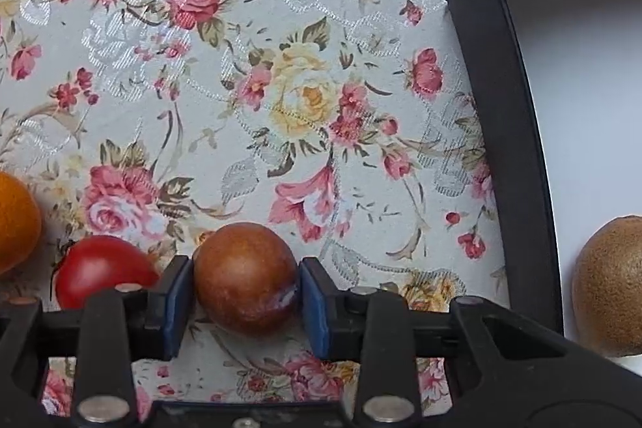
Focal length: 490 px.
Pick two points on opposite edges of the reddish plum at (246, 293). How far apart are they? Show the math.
Actual size ≈ 3.1 cm
Endpoints: (243, 222), (249, 334)
Size in the image = sqrt((249 - 243)^2 + (334 - 222)^2) = 112 px
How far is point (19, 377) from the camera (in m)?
0.064
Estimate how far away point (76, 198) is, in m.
0.166
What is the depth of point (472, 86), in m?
0.160
